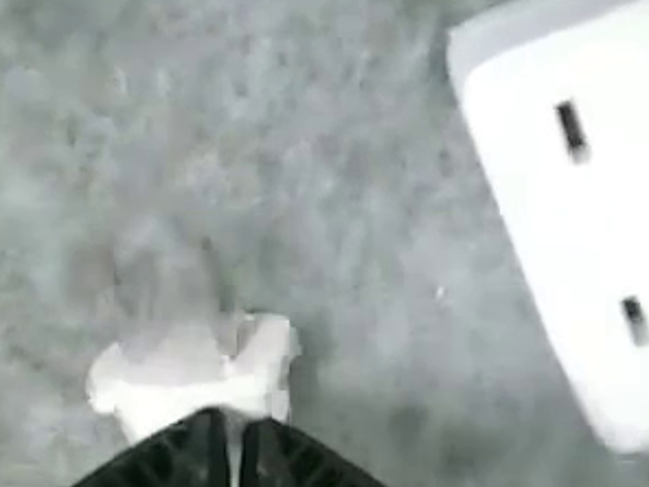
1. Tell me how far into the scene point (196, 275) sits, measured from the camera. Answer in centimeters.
12.4
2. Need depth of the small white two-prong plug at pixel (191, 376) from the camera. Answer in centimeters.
12.0
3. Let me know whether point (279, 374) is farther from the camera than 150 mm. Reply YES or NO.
NO
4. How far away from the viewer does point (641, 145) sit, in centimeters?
9.7
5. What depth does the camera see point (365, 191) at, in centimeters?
11.8
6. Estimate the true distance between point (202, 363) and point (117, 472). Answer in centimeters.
1.7
